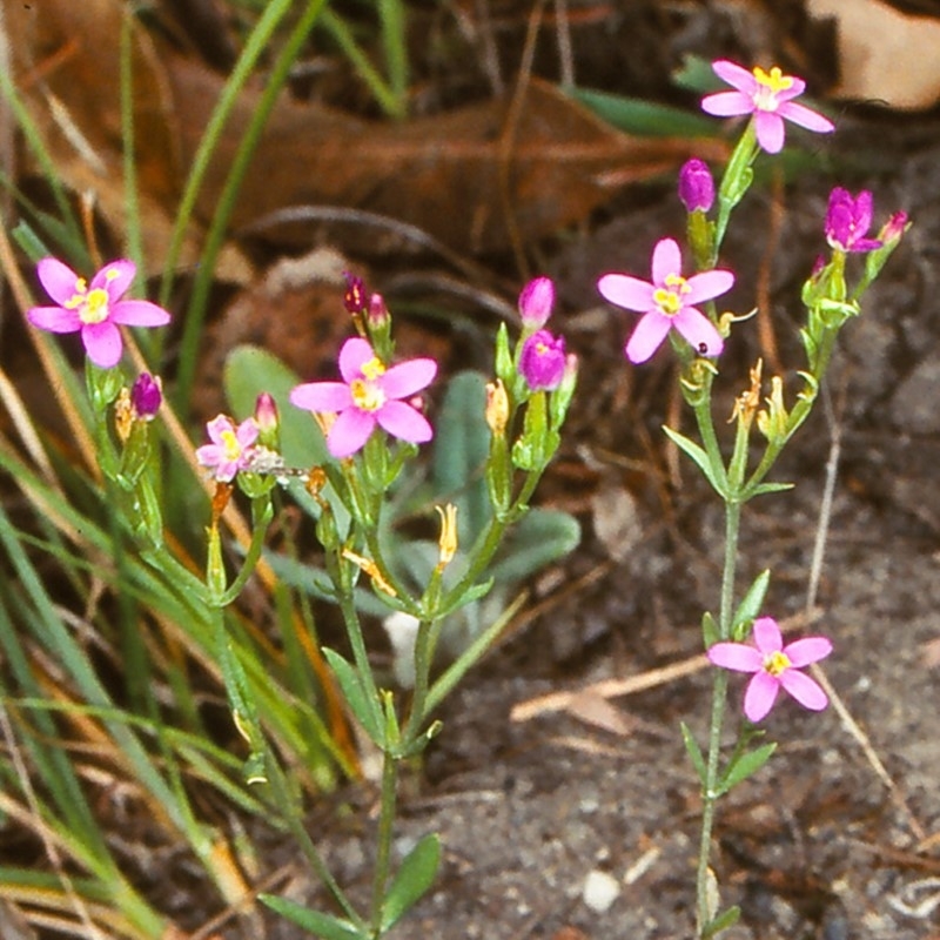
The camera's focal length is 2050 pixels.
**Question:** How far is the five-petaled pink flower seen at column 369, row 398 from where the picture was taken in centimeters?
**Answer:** 19.3 cm.

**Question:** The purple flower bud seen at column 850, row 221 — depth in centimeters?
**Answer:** 20.4 cm.

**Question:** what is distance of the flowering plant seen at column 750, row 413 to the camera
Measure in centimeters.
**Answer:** 20.6 cm.

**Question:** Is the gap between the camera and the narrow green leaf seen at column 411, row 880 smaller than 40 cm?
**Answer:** Yes.

